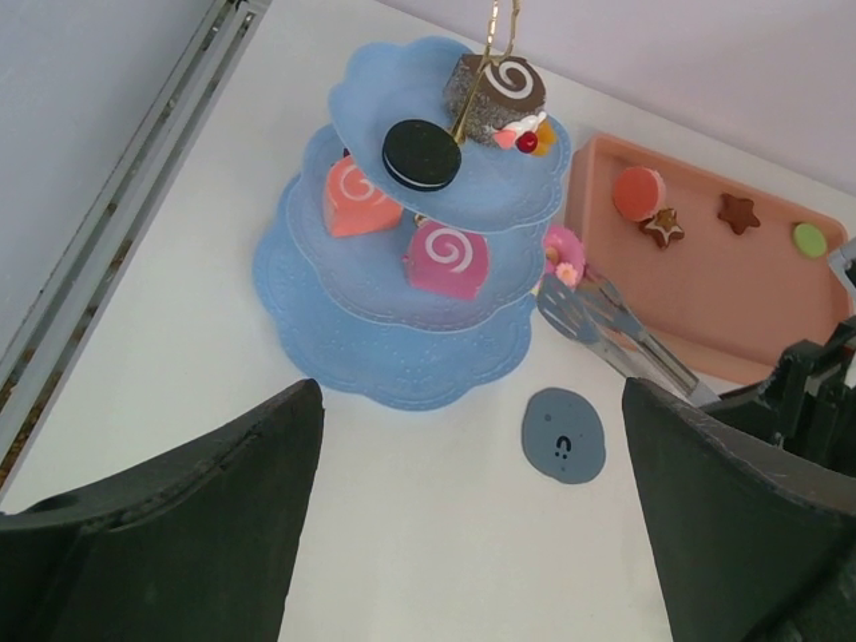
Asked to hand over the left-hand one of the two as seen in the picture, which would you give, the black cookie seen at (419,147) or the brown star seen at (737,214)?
the black cookie

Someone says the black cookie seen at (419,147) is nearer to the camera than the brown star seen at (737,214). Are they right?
yes

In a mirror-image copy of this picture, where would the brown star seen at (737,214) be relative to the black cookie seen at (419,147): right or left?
left

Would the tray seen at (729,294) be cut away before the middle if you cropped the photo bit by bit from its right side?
yes

